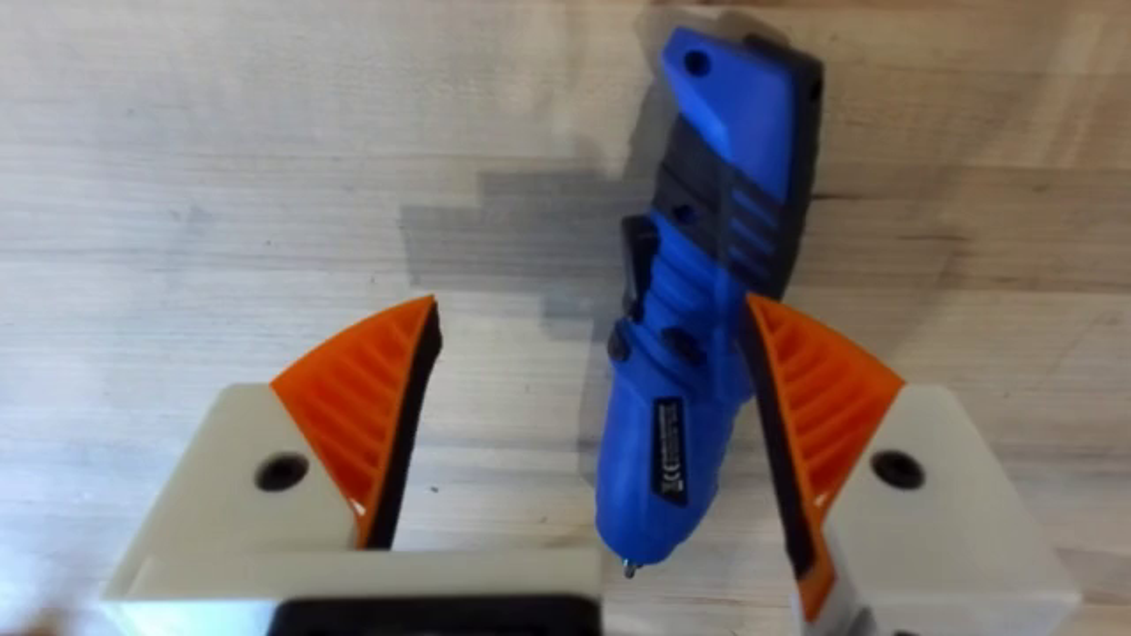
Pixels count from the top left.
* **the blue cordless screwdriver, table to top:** 0.041m
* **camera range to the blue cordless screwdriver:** 0.190m
